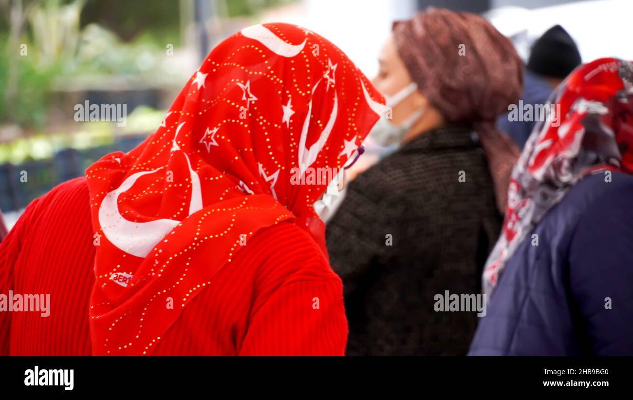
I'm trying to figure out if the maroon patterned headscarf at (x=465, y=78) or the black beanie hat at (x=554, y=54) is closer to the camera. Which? maroon patterned headscarf
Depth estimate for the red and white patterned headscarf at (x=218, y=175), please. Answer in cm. 138.1
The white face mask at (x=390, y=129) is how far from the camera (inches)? 81.6
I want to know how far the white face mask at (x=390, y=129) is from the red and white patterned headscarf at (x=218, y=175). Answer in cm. 75.9
